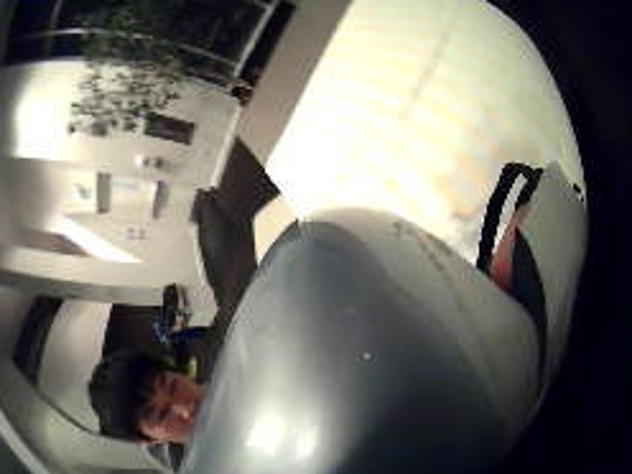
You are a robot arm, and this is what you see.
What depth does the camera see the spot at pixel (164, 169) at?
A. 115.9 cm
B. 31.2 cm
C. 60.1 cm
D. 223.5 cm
D
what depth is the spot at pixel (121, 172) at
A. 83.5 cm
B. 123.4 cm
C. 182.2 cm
C
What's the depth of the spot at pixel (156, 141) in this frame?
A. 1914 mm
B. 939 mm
A
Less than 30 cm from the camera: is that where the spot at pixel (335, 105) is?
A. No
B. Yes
A
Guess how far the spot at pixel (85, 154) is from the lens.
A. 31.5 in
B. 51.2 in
B
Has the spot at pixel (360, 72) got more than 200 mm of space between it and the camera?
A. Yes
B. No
A
